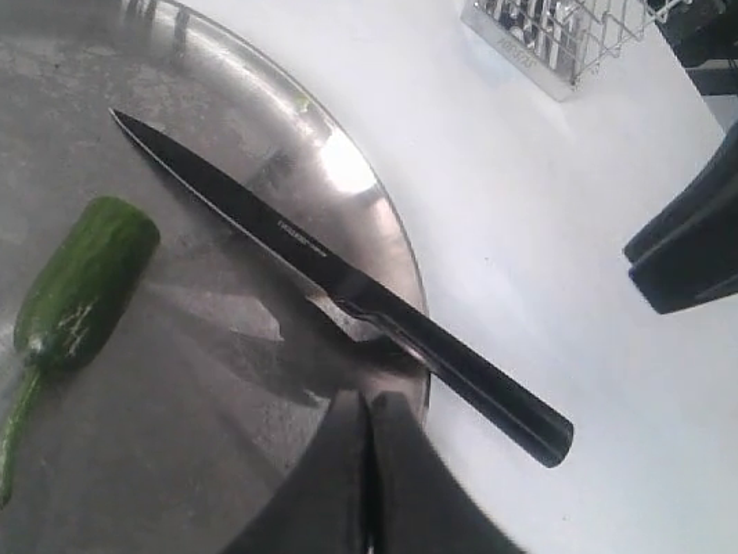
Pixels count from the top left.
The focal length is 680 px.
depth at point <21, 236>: 234 mm
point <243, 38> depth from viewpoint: 340 mm
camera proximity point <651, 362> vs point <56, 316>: point <56, 316>
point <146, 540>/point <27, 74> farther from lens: point <27, 74>
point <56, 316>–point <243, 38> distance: 194 mm
